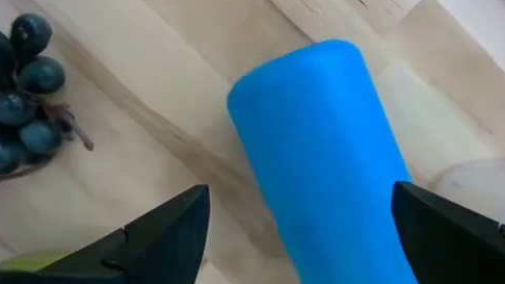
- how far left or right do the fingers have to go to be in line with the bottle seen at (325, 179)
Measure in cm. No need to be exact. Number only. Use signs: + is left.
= -1
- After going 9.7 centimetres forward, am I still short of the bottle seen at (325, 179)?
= no
